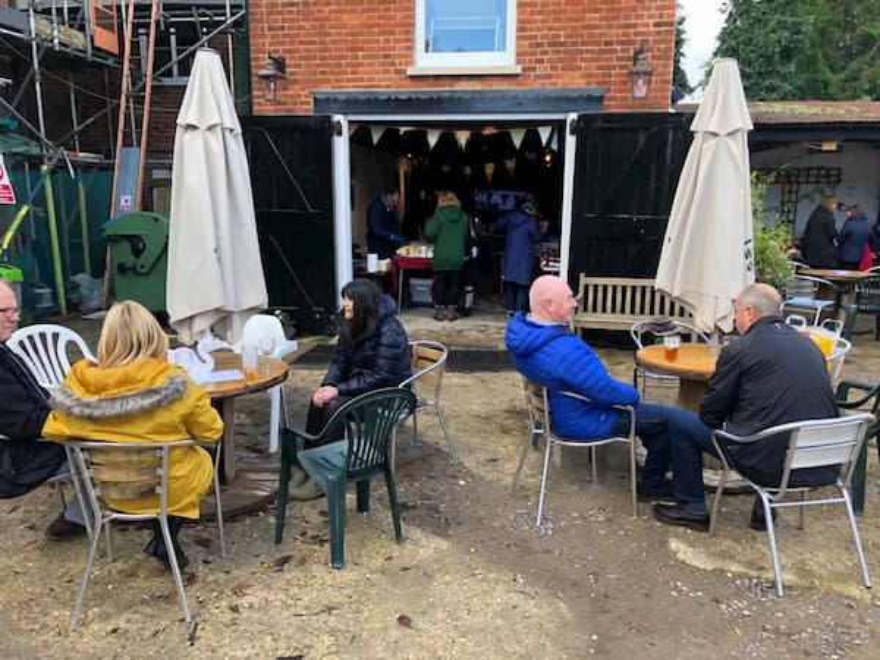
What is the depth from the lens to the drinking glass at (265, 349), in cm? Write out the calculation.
Edge pixels: (266, 338), (266, 358)
Physical size across the line of sight ≈ 12.4 cm
Size in the image = 358 - 338 = 20 px
Focal length ≈ 670 px
Depth = focal length * physical size / size in the image = 670 * 12.4 / 20 = 415.4 cm
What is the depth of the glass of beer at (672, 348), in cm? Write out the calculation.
Edge pixels: (672, 334), (671, 362)
Physical size across the line of sight ≈ 16.9 cm
Size in the image = sqrt((672 - 671)^2 + (362 - 334)^2) = 28 px
Depth = focal length * physical size / size in the image = 670 * 16.9 / 28 = 404.4 cm
